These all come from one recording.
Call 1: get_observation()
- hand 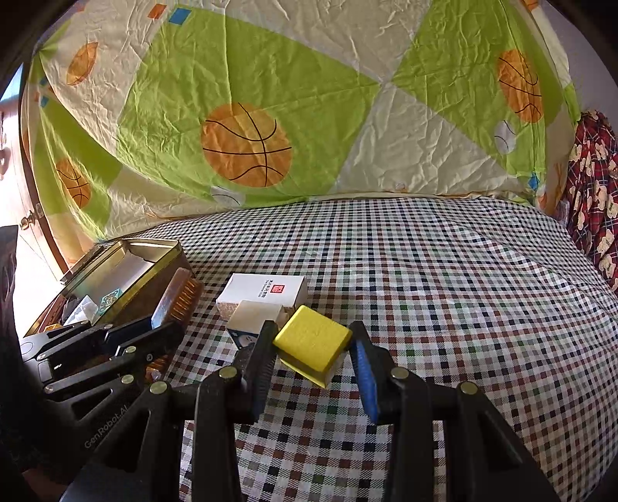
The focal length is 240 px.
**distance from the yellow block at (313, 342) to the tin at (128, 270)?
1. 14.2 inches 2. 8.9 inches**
1

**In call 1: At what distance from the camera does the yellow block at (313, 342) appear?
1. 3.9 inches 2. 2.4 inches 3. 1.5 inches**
1

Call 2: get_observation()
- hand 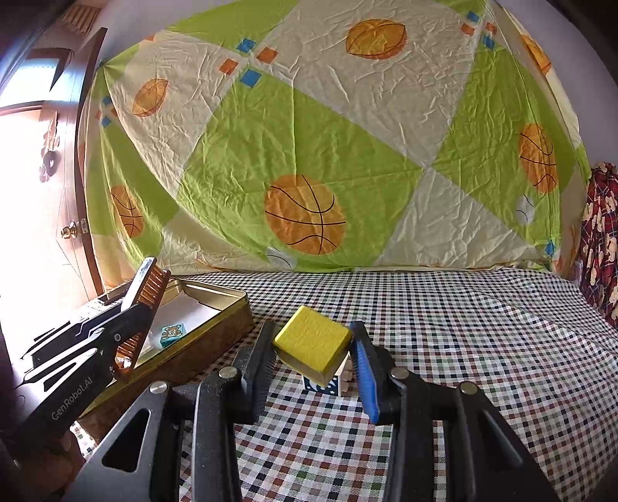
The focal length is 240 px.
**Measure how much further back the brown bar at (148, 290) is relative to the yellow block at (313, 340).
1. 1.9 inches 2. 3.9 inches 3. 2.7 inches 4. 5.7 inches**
1

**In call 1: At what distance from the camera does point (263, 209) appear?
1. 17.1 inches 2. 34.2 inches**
1

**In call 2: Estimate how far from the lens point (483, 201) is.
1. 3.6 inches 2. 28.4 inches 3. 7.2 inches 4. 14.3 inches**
4

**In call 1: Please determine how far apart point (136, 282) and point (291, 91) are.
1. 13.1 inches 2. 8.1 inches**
1

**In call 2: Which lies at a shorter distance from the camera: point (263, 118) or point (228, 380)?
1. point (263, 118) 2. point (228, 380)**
2

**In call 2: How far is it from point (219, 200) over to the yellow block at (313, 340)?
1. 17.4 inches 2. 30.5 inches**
1

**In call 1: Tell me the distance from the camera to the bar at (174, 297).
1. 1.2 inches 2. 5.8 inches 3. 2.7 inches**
2

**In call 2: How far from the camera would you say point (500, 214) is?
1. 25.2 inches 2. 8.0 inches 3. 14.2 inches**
3

